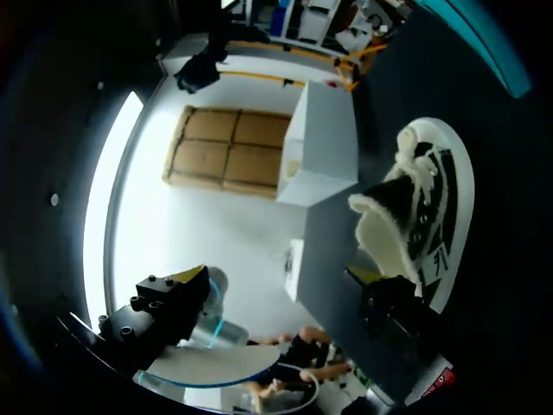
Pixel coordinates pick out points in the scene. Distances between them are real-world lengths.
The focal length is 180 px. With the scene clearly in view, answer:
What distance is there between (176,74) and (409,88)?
1.702m

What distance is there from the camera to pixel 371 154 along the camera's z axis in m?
0.349

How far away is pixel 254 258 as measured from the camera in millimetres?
1536

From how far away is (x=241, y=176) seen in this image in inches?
57.78

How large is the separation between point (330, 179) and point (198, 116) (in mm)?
1663

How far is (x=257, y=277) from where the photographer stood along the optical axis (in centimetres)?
152.0

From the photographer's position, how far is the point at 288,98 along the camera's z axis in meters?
1.748

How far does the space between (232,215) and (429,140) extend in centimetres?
153.6

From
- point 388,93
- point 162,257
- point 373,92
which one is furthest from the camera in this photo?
point 162,257

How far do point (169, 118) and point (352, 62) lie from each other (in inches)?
86.53

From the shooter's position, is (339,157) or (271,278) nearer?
(339,157)

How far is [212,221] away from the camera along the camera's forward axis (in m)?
1.536

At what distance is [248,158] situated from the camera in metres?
1.494

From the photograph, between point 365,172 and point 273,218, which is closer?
point 365,172

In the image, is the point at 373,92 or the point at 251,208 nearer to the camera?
the point at 373,92

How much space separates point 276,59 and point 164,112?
139.4cm

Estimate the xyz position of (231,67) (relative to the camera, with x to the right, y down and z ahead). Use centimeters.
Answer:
(-54.8, -161.3, 165.5)

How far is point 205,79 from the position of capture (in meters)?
1.118

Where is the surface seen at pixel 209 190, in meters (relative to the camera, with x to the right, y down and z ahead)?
(-0.613, -0.136, 1.566)

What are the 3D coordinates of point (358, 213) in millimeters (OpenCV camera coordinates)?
(176, 16, 378)

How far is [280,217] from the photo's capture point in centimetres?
159.6

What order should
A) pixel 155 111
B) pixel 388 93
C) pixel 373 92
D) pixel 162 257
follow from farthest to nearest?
pixel 155 111 > pixel 162 257 > pixel 373 92 > pixel 388 93

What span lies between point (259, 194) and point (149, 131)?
149.7cm
